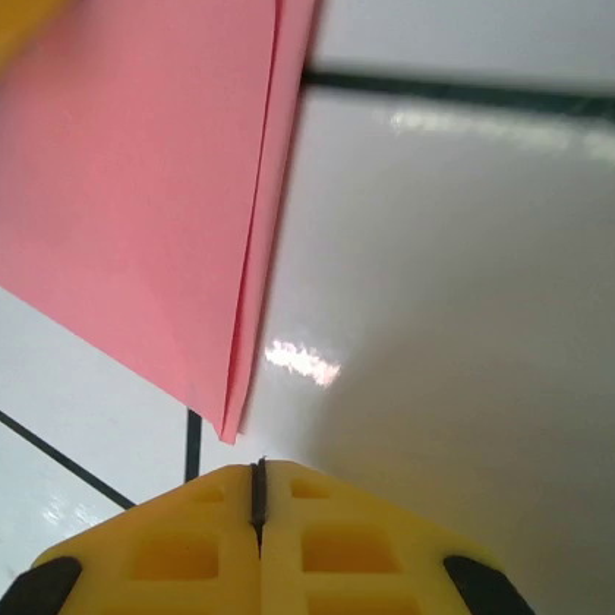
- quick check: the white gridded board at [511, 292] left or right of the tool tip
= right
